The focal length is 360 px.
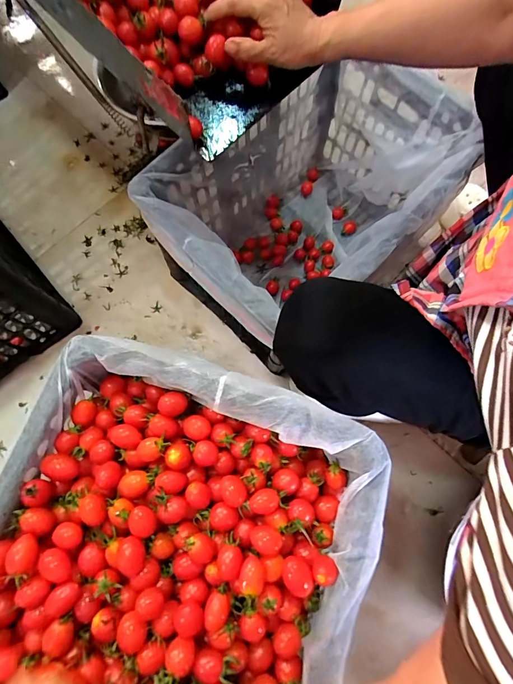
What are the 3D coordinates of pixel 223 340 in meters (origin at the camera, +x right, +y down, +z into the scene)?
(-0.068, -0.004, 0.733)

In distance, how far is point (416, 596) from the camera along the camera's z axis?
0.629 m

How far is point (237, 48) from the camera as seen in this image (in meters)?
0.395

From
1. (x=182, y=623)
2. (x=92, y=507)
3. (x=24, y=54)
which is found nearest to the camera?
(x=182, y=623)

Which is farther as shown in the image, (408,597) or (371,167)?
(371,167)

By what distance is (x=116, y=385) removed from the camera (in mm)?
398

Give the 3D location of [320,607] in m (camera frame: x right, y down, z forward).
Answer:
(0.059, 0.245, 0.331)

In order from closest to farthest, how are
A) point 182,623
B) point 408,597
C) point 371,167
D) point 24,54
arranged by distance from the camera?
point 182,623 → point 408,597 → point 371,167 → point 24,54

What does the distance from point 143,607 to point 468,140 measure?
0.707 m

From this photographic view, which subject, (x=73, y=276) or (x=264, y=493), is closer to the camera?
(x=264, y=493)

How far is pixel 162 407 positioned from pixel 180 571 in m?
0.153

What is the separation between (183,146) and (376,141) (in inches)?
14.51

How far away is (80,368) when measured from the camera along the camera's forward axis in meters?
0.366

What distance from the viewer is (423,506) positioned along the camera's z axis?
0.674 meters

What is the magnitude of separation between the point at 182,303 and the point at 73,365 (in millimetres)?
416

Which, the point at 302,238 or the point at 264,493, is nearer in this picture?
the point at 264,493

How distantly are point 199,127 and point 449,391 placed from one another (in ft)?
1.333

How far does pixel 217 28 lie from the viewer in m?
0.403

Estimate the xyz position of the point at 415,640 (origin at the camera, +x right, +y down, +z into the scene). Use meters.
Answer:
(0.264, 0.497, 0.596)

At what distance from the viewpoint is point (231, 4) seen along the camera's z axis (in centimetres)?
38.6

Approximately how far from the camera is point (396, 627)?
2.033 feet

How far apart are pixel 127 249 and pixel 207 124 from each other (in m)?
0.411

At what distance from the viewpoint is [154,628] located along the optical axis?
31.3 cm
